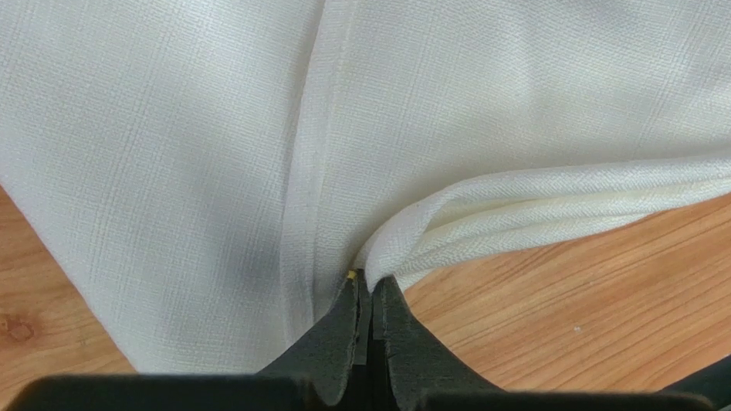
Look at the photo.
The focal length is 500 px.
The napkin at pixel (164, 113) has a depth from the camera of 0.14 m.
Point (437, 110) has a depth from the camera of 0.14 m.
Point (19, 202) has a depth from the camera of 0.14 m.
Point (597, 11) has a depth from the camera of 0.14 m.
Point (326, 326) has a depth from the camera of 0.10 m.
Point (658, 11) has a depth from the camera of 0.15 m.
